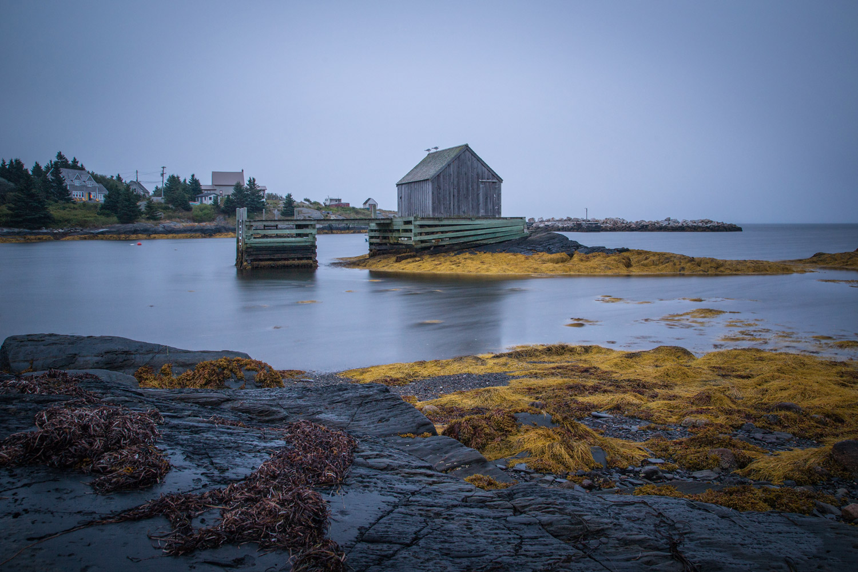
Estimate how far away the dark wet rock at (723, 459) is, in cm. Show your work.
Opposite edges: (712, 449), (733, 469)
Actual span ~ 26.2 cm
Apparent span = sqrt((733 - 712)**2 + (469 - 449)**2) = 29 px
Focal length ~ 490 px
Depth = focal length * actual span / apparent span = 490 * 26.2 / 29 = 442.7 cm
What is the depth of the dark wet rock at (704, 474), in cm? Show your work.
Opposite edges: (692, 475), (718, 474)
Actual span ~ 22.5 cm
Apparent span = sqrt((718 - 692)**2 + (475 - 474)**2) = 26 px
Depth = focal length * actual span / apparent span = 490 * 22.5 / 26 = 424.0 cm
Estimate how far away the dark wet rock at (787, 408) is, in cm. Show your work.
Opposite edges: (772, 407), (803, 411)
Actual span ~ 37.3 cm
Apparent span = sqrt((803 - 772)**2 + (411 - 407)**2) = 31 px
Depth = focal length * actual span / apparent span = 490 * 37.3 / 31 = 589.6 cm
